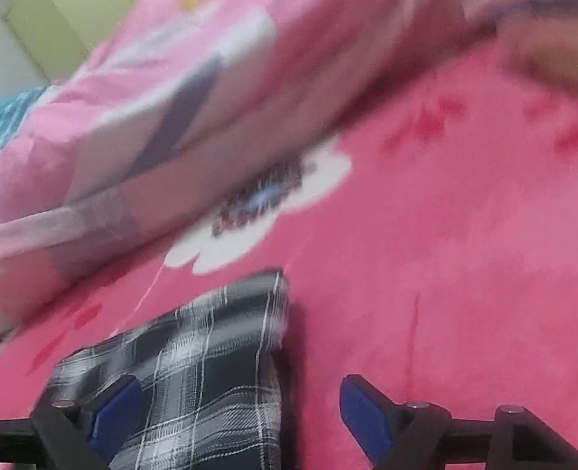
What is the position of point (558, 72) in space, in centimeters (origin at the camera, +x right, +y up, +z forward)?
(28.4, 17.6, 36.5)

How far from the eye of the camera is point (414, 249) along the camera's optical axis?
268 millimetres

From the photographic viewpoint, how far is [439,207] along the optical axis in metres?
0.30

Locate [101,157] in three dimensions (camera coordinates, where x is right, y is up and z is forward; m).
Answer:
(-0.224, 0.099, 0.482)

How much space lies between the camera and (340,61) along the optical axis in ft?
1.70

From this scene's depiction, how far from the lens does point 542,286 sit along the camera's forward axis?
0.599 ft

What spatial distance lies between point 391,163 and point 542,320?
10.27 inches

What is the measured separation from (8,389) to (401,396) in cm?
50.1

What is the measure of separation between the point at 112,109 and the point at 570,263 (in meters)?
0.48

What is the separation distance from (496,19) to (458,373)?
41.6 centimetres

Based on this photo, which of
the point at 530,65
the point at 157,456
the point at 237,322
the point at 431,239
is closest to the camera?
the point at 157,456

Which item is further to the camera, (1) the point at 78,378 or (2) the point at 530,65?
(2) the point at 530,65

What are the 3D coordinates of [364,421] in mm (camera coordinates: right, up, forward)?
(22, -50, 109)

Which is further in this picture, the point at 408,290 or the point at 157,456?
the point at 408,290

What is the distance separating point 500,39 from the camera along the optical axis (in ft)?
1.43

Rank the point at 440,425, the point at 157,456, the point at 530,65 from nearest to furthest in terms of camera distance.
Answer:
the point at 440,425 < the point at 157,456 < the point at 530,65

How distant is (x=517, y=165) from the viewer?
0.29 metres

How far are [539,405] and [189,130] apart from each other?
1.473 feet

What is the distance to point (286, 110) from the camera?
1.701ft

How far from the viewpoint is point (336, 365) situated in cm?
21.5

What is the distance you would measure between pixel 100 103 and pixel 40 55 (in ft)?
6.73

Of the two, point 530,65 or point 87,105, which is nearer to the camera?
point 530,65

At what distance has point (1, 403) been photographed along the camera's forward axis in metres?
0.41
